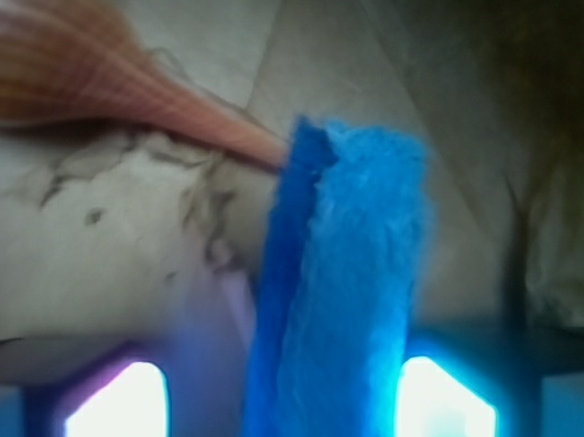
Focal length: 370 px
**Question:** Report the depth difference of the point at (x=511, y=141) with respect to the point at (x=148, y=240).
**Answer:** Around 2.4cm deeper.

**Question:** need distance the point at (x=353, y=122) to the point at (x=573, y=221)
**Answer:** Approximately 5.9cm.

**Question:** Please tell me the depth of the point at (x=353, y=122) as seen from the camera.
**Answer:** Roughly 7.7cm.

